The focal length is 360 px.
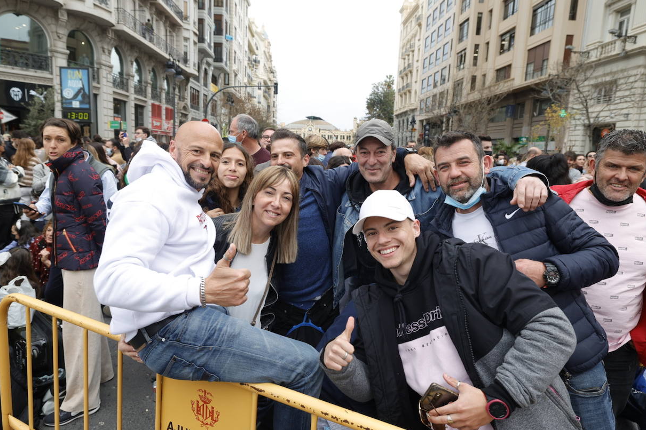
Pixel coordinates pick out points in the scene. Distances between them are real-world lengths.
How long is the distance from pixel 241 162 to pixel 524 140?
30451 mm

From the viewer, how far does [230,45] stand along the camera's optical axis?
5000 centimetres

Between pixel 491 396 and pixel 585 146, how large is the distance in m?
26.9

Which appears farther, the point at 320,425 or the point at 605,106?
the point at 605,106

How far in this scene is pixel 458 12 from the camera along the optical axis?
4173 cm

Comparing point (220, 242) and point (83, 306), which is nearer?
point (220, 242)

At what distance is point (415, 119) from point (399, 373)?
2240 inches

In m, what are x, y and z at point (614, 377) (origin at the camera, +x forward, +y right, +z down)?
(2.66, 2.05, 1.15)

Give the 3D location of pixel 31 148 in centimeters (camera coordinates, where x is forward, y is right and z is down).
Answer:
(659, -547, -126)

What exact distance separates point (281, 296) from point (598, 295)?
2.24m

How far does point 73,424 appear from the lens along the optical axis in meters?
3.02

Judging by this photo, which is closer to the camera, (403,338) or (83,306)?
(403,338)

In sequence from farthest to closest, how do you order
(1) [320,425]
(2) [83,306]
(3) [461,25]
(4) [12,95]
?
(3) [461,25] > (4) [12,95] > (2) [83,306] > (1) [320,425]

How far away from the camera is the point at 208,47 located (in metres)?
39.1

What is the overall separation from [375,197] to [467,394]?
3.39 ft

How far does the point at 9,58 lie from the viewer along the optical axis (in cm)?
1730

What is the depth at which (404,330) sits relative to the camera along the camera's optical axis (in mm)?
1893

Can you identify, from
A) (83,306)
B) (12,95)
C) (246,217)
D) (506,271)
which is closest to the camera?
(506,271)

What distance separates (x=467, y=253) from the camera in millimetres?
1846

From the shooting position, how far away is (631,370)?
8.76 feet

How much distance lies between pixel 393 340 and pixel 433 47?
182 feet

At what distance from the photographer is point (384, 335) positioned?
1.90 m

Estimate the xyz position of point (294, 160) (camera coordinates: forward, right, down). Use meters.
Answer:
(3.42, -0.27, -0.51)
